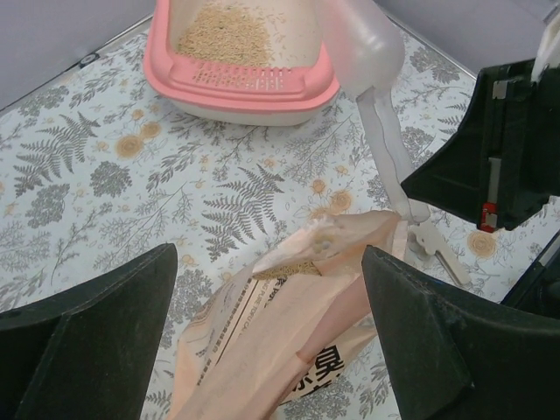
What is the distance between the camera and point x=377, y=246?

~29.1 cm.

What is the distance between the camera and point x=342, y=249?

~30.4 cm.

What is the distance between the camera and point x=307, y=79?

~44.2 cm.

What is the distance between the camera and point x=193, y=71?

~45.5 cm.

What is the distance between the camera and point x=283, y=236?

~47.2 cm.

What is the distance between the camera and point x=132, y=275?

~10.5 cm.

